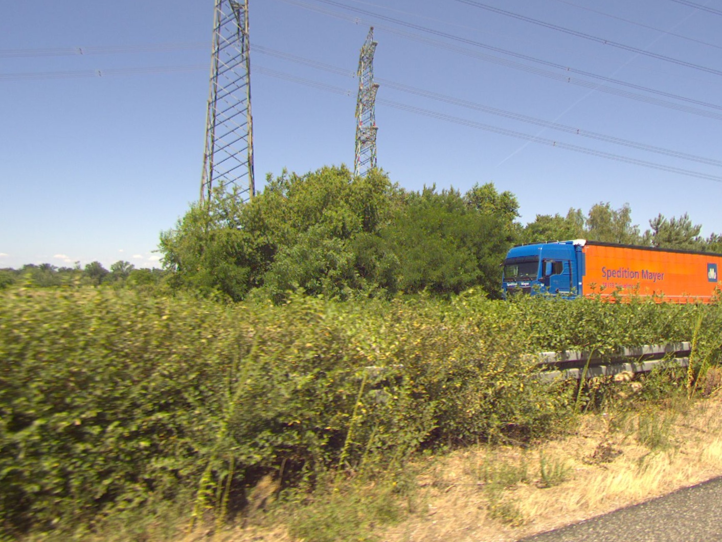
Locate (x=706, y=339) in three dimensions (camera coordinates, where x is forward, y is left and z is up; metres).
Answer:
(6.12, -4.36, -0.83)

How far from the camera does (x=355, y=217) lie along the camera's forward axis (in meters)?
31.6

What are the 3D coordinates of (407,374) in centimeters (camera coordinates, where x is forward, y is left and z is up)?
(413, -39, -82)

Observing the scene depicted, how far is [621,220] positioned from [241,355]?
197 feet

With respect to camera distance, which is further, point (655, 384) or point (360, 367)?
point (655, 384)

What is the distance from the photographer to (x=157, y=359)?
10.5 feet

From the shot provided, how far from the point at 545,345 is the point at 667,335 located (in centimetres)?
185

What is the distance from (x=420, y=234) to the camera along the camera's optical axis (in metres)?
33.3

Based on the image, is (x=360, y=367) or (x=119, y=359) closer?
(x=119, y=359)

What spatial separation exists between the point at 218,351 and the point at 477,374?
2.17m

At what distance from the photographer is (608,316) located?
5724mm

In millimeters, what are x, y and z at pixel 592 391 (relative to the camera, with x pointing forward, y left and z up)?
(5397, -2554, -1272)

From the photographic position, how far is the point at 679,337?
6.02 meters

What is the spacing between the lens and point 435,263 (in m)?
32.9

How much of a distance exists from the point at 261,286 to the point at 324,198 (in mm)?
8696

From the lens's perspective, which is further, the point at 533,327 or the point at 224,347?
the point at 533,327

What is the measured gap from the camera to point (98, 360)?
303cm

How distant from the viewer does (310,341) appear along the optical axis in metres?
3.93

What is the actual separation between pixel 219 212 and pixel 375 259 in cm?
933

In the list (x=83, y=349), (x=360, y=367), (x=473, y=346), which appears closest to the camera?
(x=83, y=349)

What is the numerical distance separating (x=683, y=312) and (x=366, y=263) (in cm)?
2504

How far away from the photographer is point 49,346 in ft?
9.57

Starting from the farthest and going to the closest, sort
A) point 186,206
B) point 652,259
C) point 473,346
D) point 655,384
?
point 186,206 → point 652,259 → point 655,384 → point 473,346
